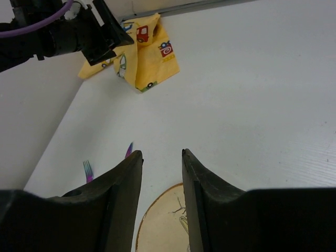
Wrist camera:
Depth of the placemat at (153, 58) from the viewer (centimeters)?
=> It's 58 centimeters away.
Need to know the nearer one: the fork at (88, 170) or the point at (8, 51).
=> The point at (8, 51) is closer to the camera.
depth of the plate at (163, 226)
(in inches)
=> 14 inches or so.
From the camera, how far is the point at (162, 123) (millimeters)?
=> Its depth is about 466 millimeters.
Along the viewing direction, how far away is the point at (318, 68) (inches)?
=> About 13 inches.
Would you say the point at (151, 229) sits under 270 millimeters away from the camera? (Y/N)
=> N
